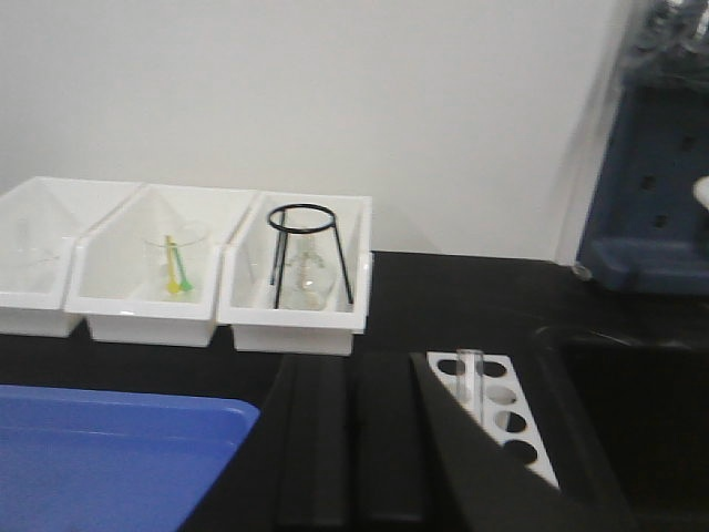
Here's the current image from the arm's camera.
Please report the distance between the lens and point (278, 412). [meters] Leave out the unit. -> 0.093
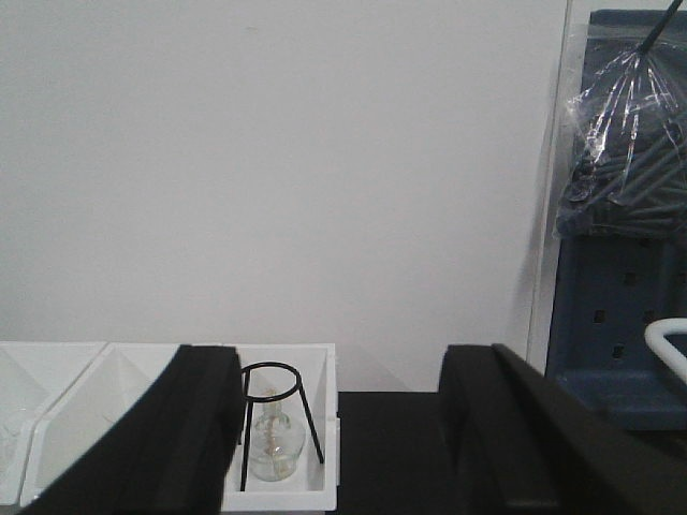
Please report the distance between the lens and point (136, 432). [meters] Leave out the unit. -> 0.086
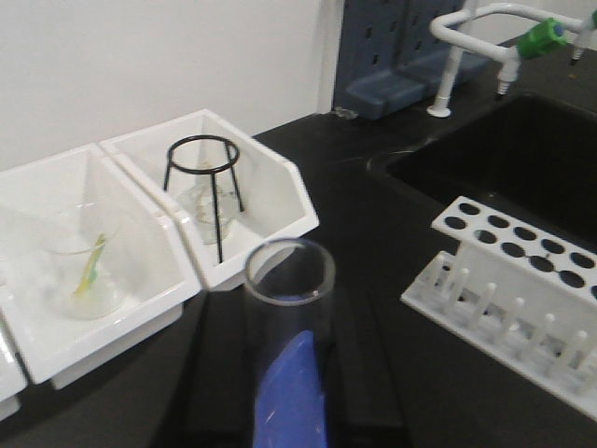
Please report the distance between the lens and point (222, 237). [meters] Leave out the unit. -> 0.580
